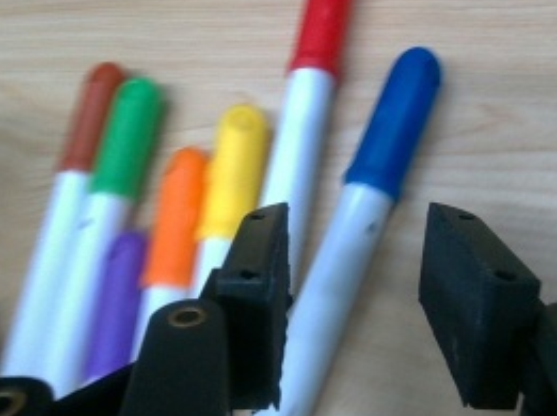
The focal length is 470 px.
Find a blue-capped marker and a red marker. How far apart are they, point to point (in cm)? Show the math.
Blue-capped marker: pixel (372, 182), depth ≈ 12.8 cm
Red marker: pixel (291, 178), depth ≈ 13.9 cm
Gap in the image plane ≈ 2.3 cm
Depth gap = 13.9 - 12.8 = 1.1 cm
Straight-line distance = √(gap in the image plane² + depth gap²) = √(2.3² + 1.1²) = 2.5 cm
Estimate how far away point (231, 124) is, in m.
0.148
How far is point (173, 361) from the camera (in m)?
0.061
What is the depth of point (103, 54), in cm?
20.0
